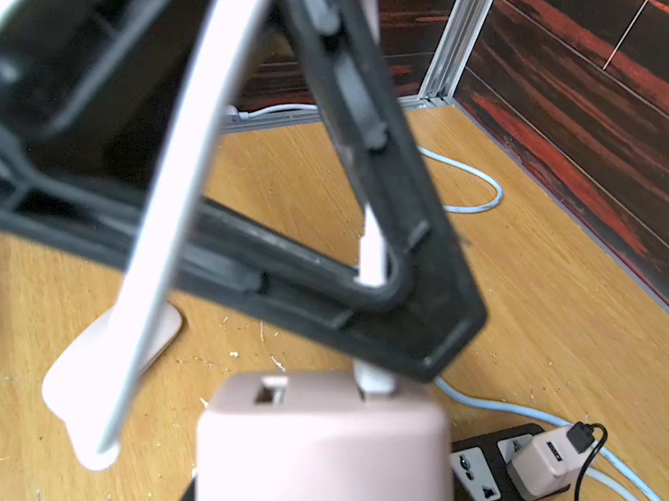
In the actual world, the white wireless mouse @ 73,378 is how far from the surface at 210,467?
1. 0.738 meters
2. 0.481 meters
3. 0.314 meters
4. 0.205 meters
3. 0.314 meters
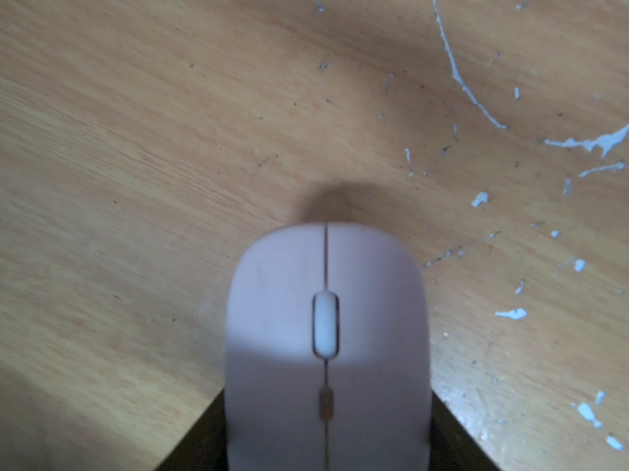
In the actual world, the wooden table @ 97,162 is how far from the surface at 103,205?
0.018 meters
